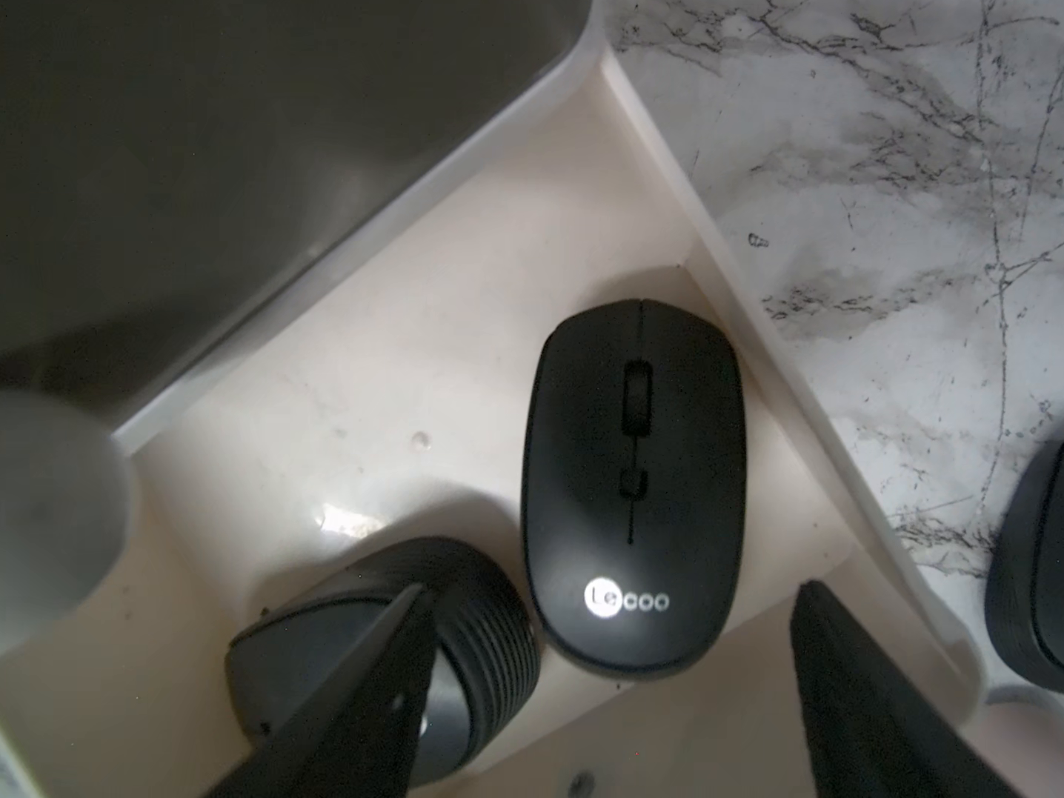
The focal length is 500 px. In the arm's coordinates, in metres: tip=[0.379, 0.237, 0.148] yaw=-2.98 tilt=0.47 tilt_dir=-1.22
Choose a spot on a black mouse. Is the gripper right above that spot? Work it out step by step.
Black mouse: pixel (634, 453)
Going straight down, the gripper lands at: (618, 566)
Offset right in the picture ≈ 0.003 m
Offset up in the picture ≈ 0.025 m
Picture right, in the arm's axes = (cos(yaw), sin(yaw)) = (cos(-2.98), sin(-2.98)) = (-0.987, -0.161)
Picture up, in the arm's axes = (-sin(yaw), cos(yaw)) = (0.161, -0.987)
Move = offset right * picture right + offset up * picture up = 0.003 * (-0.987, -0.161) + 0.025 * (0.161, -0.987) = (0.001, -0.025) m
Target = tip + move = (0.379, 0.237) + (0.001, -0.025) = (0.380, 0.212) m
Distance to move = sqrt(0.001^2 + (-0.025)^2) = 0.025 m
Lined up (within 0.02 m)? 0.025 >= 0.02, so no
